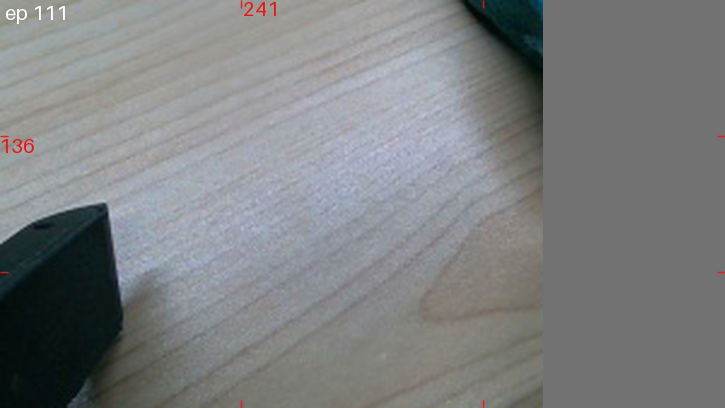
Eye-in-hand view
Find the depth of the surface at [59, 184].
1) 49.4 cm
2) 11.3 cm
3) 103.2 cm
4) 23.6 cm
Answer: 2)
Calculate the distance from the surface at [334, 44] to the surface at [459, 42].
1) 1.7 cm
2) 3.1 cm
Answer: 2)
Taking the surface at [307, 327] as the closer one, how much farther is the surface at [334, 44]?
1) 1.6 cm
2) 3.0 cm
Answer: 2)
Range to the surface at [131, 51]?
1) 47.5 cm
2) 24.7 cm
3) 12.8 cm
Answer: 3)
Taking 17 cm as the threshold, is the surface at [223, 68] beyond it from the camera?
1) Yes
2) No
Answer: 2)
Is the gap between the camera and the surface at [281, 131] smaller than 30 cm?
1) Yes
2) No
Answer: 1)
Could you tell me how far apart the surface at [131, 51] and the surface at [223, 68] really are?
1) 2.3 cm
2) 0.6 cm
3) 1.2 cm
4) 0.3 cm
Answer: 1)
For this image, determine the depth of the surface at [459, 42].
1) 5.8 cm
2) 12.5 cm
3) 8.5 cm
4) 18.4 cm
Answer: 2)
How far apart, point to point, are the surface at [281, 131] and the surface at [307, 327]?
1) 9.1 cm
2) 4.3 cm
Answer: 2)
